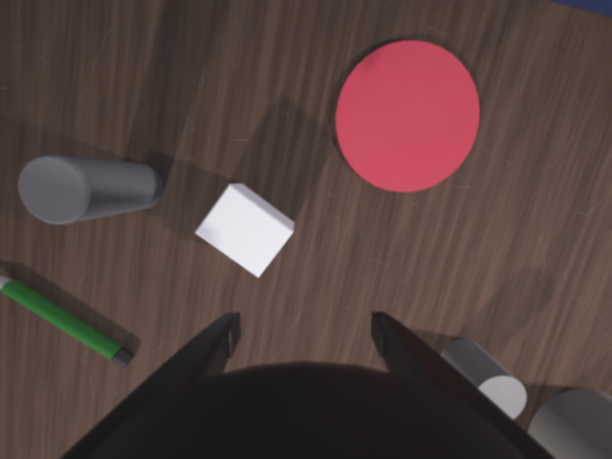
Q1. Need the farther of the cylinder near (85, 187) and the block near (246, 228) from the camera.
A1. the block

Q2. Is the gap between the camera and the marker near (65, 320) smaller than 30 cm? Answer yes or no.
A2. yes

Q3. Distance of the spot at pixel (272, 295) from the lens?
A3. 23.1 cm

